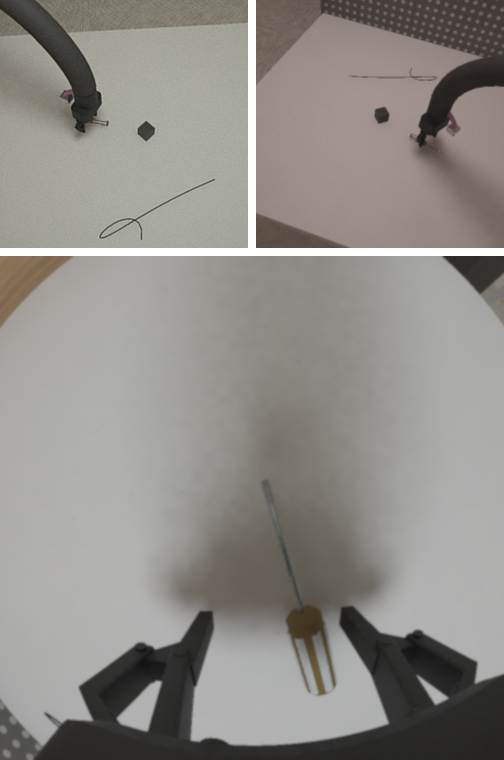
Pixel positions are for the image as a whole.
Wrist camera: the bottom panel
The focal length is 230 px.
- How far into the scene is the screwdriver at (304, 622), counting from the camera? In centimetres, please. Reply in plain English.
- Relative to the camera, the screwdriver at (304, 622) sits at a depth of 9.7 centimeters.
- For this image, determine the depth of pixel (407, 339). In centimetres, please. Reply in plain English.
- The distance between the lens and pixel (407, 339) is 10.7 centimeters.
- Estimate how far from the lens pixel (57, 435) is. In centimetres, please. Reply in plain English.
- The distance from the camera to pixel (57, 435) is 11.7 centimeters.
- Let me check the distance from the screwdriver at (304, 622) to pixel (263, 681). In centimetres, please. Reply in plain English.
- The real-world distance between the screwdriver at (304, 622) and pixel (263, 681) is approximately 6.0 centimeters.
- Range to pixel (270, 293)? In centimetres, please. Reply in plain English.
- Seen from the camera, pixel (270, 293) lies at a depth of 10.9 centimeters.
